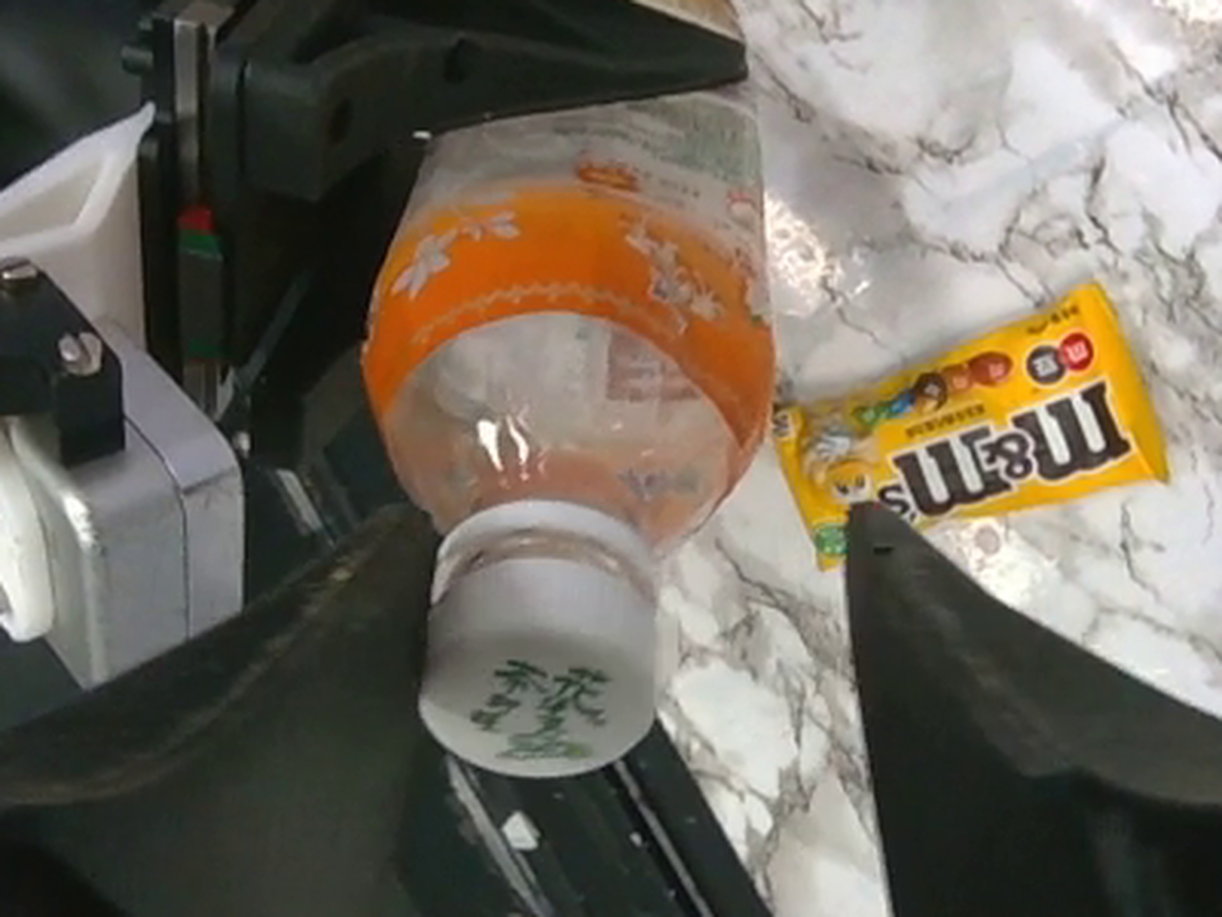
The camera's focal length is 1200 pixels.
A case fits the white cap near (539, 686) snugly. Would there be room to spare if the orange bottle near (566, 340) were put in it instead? No
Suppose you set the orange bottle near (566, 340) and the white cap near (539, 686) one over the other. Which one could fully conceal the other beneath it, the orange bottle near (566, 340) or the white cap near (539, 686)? The orange bottle
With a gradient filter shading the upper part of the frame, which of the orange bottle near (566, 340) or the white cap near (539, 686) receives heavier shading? The orange bottle
